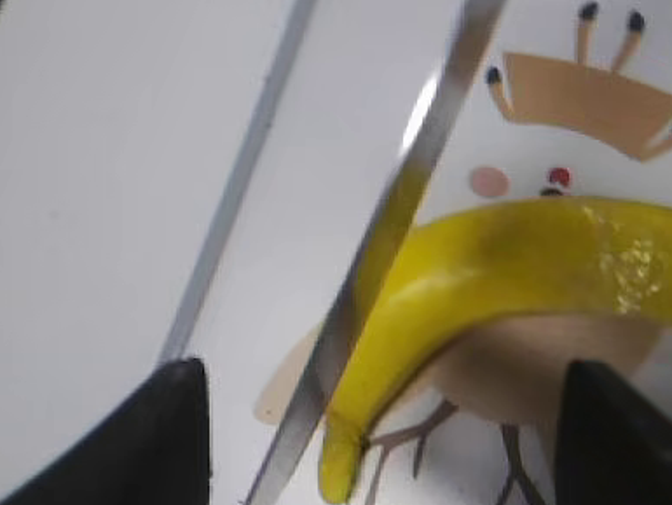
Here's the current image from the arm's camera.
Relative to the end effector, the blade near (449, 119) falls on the right.
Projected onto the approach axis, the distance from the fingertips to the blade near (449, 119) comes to 18cm.
